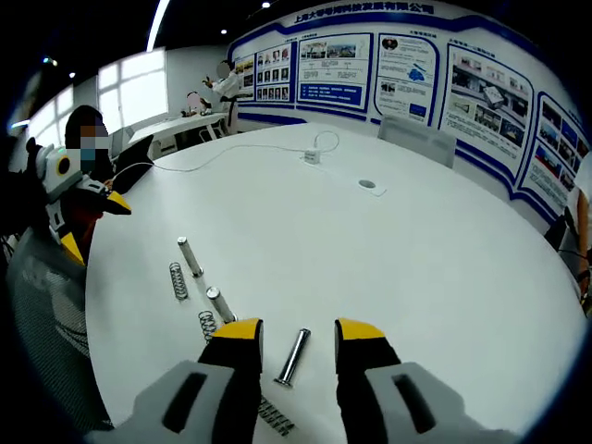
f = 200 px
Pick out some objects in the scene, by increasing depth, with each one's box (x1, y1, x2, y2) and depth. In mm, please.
metal pin: [274, 328, 311, 388]; 124 mm
metal pin: [206, 287, 238, 324]; 136 mm
metal spring: [198, 311, 217, 343]; 168 mm
metal pin: [178, 237, 204, 278]; 179 mm
metal spring: [169, 262, 189, 301]; 191 mm
white power adapter: [303, 150, 320, 165]; 485 mm
gray mesh chair: [378, 117, 456, 168]; 751 mm
white desk: [129, 113, 226, 144]; 1438 mm
gray mesh chair: [212, 118, 227, 138]; 2070 mm

